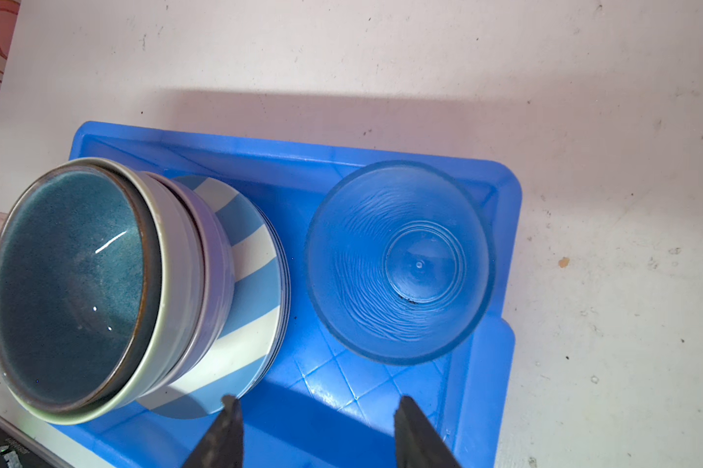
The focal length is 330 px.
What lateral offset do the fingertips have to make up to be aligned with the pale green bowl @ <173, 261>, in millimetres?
81 millimetres to the left.
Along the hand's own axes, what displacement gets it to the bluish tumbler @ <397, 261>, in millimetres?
The TCP reaches the bluish tumbler @ <397, 261> after a tool-frame translation of 68 millimetres to the right, 61 millimetres down and 173 millimetres forward.
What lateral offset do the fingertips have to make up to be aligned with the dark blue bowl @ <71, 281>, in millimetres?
191 millimetres to the left.
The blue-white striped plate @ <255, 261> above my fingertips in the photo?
Yes.
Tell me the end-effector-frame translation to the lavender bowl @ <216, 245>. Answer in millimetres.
Using the gripper's own axes, the move from the fingertips to the lavender bowl @ <216, 245> is 70 millimetres to the left, 27 millimetres down and 142 millimetres forward.
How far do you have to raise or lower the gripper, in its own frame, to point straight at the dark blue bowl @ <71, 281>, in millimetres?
The up/down move of the end effector in its own frame that lines it up with the dark blue bowl @ <71, 281> is 63 millimetres down.
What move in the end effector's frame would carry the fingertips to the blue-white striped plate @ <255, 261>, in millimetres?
Shift 51 millimetres to the left, 62 millimetres down and 177 millimetres forward.
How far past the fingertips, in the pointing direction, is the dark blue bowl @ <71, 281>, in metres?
The dark blue bowl @ <71, 281>: 0.153 metres.
